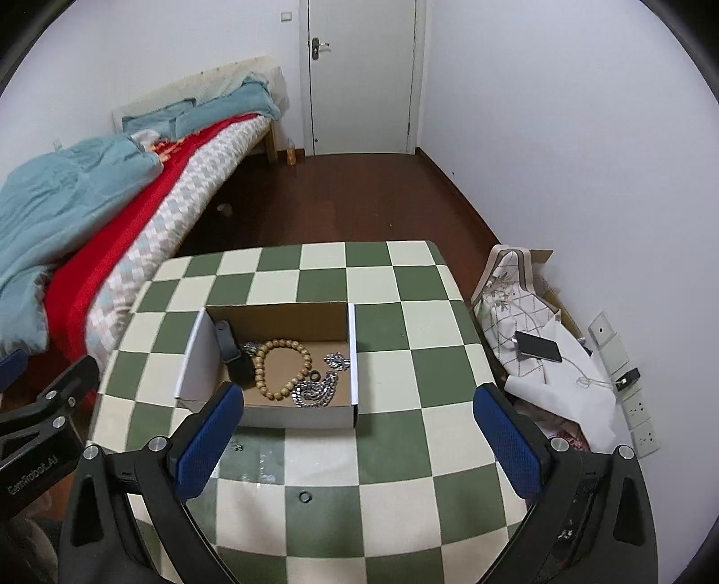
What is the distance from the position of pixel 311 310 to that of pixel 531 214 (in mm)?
966

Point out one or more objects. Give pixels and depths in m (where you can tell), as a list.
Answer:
- cushion (508, 297): 0.721 m
- wooden bead bracelet (281, 369)
- open cardboard box (274, 320): 0.311 m
- small dark ring (306, 497)
- phone (539, 346): 0.606 m
- green-and-cream checkered table (405, 445): 0.259 m

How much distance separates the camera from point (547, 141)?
664mm

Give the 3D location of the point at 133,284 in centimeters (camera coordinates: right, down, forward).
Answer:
(-45.5, -4.4, 42.7)

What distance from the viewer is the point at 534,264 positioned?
2.376ft

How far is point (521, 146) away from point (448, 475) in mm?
1130

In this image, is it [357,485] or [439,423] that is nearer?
[357,485]

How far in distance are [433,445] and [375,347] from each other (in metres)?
0.14

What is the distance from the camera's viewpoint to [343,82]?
156.7 centimetres

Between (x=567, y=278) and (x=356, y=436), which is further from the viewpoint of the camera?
(x=567, y=278)

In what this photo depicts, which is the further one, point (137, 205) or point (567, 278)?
point (567, 278)

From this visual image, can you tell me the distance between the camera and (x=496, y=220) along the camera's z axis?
44.01 inches

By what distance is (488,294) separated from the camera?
710 millimetres

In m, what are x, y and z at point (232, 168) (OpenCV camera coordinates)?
(-0.506, -0.554, 0.942)

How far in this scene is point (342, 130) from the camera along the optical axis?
1.88m

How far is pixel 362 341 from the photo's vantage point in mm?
346

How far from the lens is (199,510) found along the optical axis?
0.19 meters

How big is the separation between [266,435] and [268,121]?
1.83 metres
